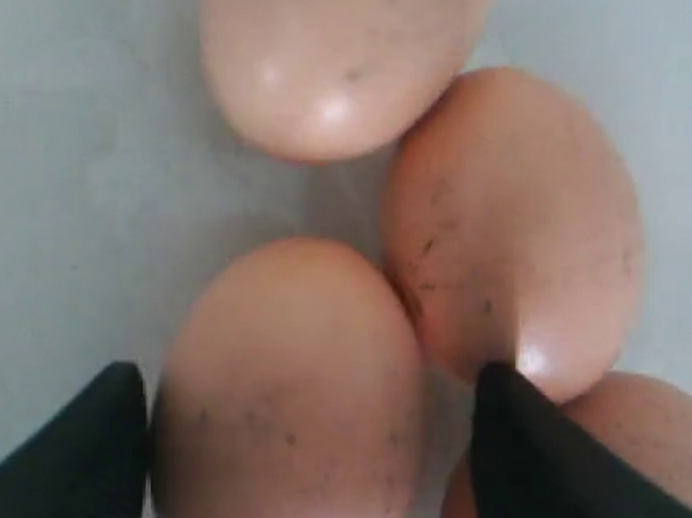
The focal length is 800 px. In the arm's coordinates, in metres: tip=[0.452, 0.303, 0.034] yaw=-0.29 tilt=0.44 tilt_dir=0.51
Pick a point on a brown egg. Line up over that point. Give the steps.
Brown egg: at (289, 429)
Where the gripper would land: (321, 417)
Error right in the image ≈ -0.010 m
Error up in the image ≈ 0.004 m
Image right, in the arm's axes = (cos(yaw), sin(yaw)) = (cos(-0.29), sin(-0.29)) = (0.958, -0.286)
Image up, in the arm's axes = (-sin(yaw), cos(yaw)) = (0.286, 0.958)
Move = error right × image right + error up × image up = -0.010 × (0.958, -0.286) + 0.004 × (0.286, 0.958) = (-0.008, 0.007) m
New position = tip + move = (0.452, 0.303) + (-0.008, 0.007) = (0.444, 0.310) m
Distance to move = √((-0.008)² + 0.007²) = 0.011 m
Lined up already (within 0.02 m)? 0.011 < 0.02, so yes
